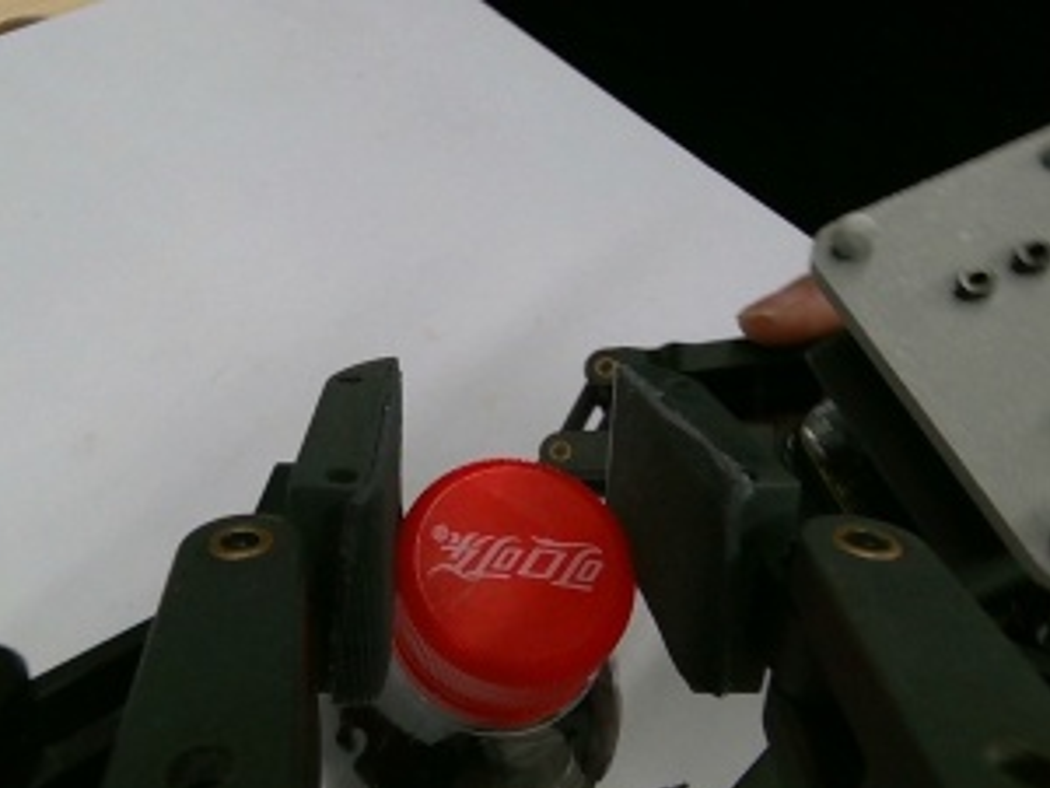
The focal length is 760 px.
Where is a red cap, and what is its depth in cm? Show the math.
Position in the image: (512, 555)
Endpoints: (514, 464), (514, 726)
Size in the image = 726 - 464 = 262 px
True size ≈ 3.5 cm
Distance from the camera = focal length * true size / size in the image = 760 * 3.5 / 262 = 10.2 cm
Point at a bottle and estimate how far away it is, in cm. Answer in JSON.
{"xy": [519, 604], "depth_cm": 9.4}
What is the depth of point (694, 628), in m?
0.089
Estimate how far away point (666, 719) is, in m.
0.294
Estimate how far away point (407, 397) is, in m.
0.336
